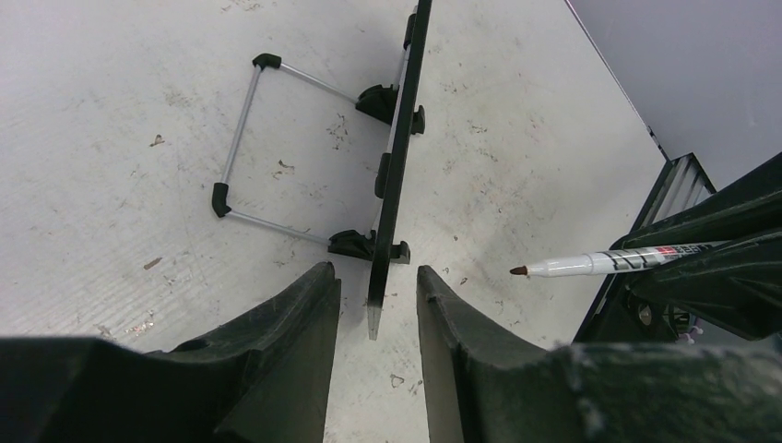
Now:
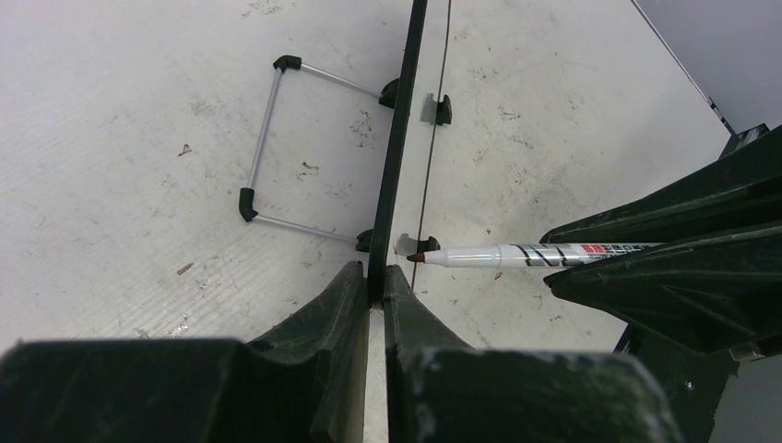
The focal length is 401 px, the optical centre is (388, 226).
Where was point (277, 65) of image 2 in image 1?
[256, 62]
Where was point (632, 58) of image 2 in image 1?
[585, 85]
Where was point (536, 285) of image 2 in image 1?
[498, 291]
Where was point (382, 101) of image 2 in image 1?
[358, 106]
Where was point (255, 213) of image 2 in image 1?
[229, 209]
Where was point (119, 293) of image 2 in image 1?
[79, 287]
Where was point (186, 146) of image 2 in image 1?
[159, 136]
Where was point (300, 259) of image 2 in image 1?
[273, 258]
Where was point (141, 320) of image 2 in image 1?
[102, 316]
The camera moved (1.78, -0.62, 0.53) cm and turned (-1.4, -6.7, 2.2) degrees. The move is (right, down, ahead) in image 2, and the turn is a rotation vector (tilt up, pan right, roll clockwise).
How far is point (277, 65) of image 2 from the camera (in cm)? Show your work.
In image 1: (256, 62)
Lens distortion: small
Without the rotation = (256, 62) rotated by (1.4, 6.7, -2.2) degrees = (299, 60)
Parallax in x = 299 − 277 = 22 px
Pixels from centre = 299 − 388 = -89 px
Depth = (focal length × move right − pixels from centre × move ahead) ÷ parallax = (401 × 1.78 − (-89) × 0.53) ÷ 22 = (713.78 − (-47.17)) ÷ 22 = 760.95 ÷ 22 = 34.6 cm
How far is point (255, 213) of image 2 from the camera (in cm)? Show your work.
In image 1: (229, 209)
Lens distortion: small
Without the rotation = (229, 209) rotated by (1.4, 6.7, -2.2) degrees = (280, 205)
Parallax in x = 280 − 255 = 25 px
Pixels from centre = 280 − 388 = -108 px
Depth = (focal length × move right − pixels from centre × move ahead) ÷ parallax = (401 × 1.78 − (-108) × 0.53) ÷ 25 = (713.78 − (-57.24)) ÷ 25 = 771.02 ÷ 25 = 30.8 cm
